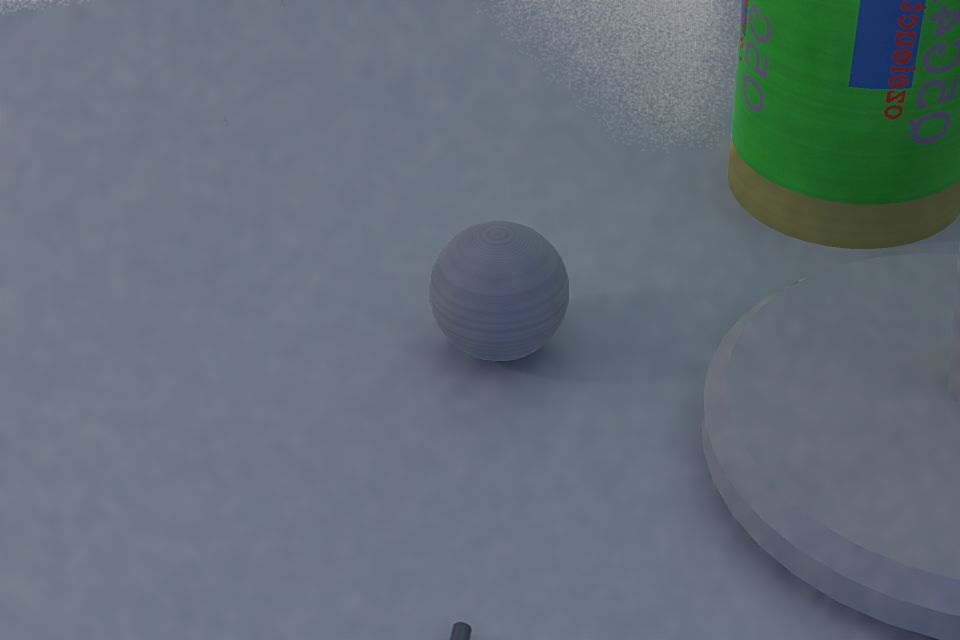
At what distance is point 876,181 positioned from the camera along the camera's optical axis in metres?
0.413

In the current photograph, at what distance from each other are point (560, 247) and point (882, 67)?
0.329ft

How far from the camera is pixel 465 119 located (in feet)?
1.604

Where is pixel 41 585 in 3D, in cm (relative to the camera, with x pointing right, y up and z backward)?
(-9.7, -5.9, -33.7)

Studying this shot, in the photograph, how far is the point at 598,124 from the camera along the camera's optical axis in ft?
1.589

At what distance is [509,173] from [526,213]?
22 millimetres

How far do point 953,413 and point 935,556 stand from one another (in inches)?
1.80

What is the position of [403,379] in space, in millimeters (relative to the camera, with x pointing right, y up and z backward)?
(-19, -15, -389)

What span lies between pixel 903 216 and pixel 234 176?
0.198 meters

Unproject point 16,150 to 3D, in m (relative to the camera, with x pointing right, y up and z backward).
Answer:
(-0.146, 0.054, -0.482)

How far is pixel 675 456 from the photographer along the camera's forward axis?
363mm

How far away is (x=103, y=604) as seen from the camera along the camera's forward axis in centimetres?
33.2

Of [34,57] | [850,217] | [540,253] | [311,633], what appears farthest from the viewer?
[34,57]

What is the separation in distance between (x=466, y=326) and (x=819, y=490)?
0.315 ft

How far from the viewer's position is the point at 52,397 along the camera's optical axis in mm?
387

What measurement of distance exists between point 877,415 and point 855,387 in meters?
0.010

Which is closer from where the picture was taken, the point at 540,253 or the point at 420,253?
the point at 540,253

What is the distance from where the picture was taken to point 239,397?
0.385m

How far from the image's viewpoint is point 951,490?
1.071 ft

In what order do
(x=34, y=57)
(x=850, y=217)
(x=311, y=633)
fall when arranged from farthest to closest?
(x=34, y=57), (x=850, y=217), (x=311, y=633)

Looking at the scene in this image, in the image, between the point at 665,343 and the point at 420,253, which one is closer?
the point at 665,343

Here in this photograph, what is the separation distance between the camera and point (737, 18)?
0.538 metres

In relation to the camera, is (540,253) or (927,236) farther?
(927,236)
